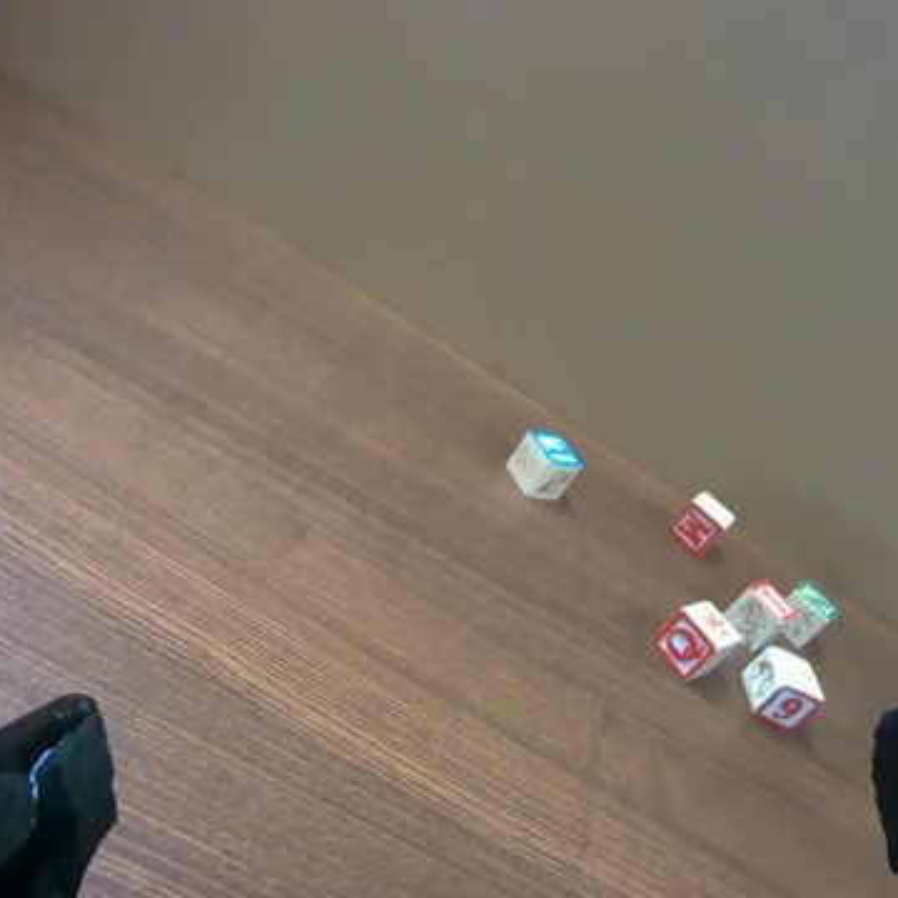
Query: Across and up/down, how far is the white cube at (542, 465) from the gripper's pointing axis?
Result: 1.9 cm to the right, 15.6 cm down.
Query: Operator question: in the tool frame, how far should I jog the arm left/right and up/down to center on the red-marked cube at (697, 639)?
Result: 10.1 cm to the right, 21.2 cm down.
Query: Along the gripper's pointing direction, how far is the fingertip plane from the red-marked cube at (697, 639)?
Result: ~27.8 cm.
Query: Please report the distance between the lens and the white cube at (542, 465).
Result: ~50.1 cm.
